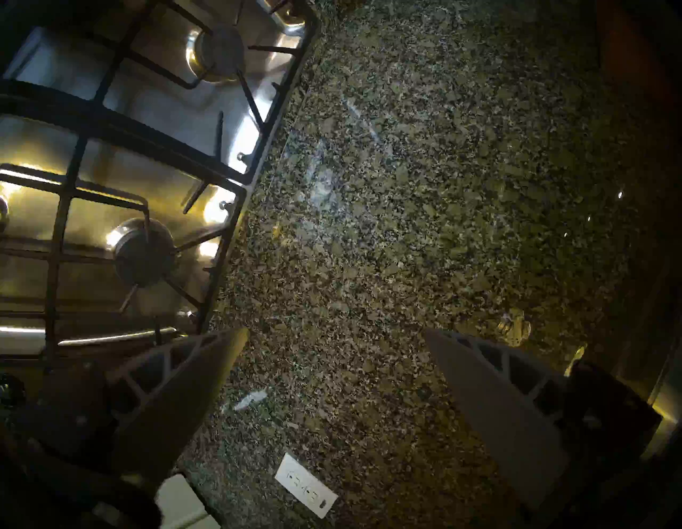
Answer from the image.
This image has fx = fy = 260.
> Which has more distance from the camera: the spot at pixel (x=113, y=87) or the backsplash at (x=336, y=336)?
[A] the spot at pixel (x=113, y=87)
[B] the backsplash at (x=336, y=336)
[B] the backsplash at (x=336, y=336)
> How far does the spot at pixel (x=413, y=68) lie from the point of view of this shot?
[A] 9.3 inches
[B] 14.1 inches
[B] 14.1 inches
> Is the spot at pixel (x=120, y=101) less than 5 inches away from where the picture was taken?
[A] Yes
[B] No
[B] No
> Distance between the backsplash at (x=336, y=336) and the spot at pixel (x=402, y=323) please
[A] 4.1 inches
[B] 2.9 inches
[A] 4.1 inches
> For the log: distance between the spot at pixel (x=372, y=281) and the spot at pixel (x=573, y=168)?
[A] 11.3 inches
[B] 5.6 inches
[A] 11.3 inches
> From the camera, how far is the spot at pixel (x=402, y=323)?
[A] 13.4 inches
[B] 5.3 inches
[C] 8.4 inches
[A] 13.4 inches
